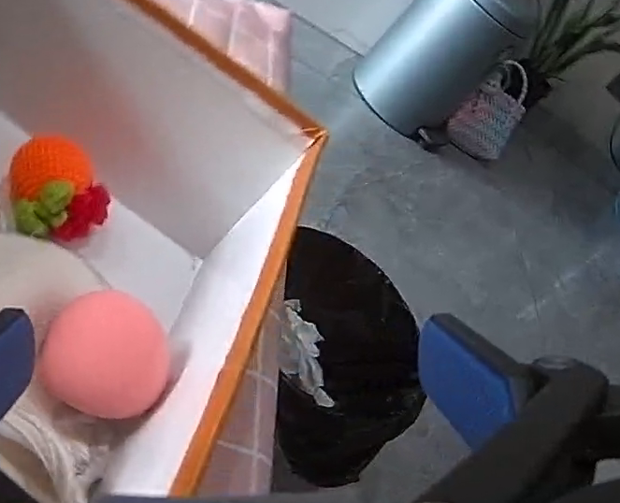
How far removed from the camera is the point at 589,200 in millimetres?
2142

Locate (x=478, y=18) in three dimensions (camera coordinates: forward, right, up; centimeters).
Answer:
(138.6, 36.1, 47.6)

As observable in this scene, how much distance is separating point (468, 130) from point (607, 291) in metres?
0.627

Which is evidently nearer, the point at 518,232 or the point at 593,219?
the point at 518,232

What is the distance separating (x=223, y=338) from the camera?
0.855 feet

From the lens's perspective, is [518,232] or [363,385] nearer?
[363,385]

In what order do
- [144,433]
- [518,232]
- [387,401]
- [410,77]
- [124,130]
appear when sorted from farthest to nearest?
[518,232] > [410,77] > [387,401] > [124,130] > [144,433]

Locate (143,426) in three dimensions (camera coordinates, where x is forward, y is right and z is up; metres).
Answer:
(0.273, -0.065, -0.072)

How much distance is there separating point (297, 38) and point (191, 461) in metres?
1.489

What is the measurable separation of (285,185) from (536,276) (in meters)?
1.403

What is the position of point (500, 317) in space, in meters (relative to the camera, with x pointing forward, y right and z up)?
(1.411, 0.393, -0.141)

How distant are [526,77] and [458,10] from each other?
1.181 ft

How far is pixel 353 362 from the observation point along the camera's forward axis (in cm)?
80.9

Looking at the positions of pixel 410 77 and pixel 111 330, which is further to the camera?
pixel 410 77

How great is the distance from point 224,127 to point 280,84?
0.249 meters

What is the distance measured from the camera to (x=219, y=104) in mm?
321

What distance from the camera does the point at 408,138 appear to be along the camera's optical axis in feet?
5.284

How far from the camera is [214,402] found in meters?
0.209

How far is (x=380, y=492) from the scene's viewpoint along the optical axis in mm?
980

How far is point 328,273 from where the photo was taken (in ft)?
2.620

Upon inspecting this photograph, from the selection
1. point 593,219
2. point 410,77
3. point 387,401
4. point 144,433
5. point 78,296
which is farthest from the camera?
point 593,219

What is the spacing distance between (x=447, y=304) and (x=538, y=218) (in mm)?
623

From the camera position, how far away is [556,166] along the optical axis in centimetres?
209.6
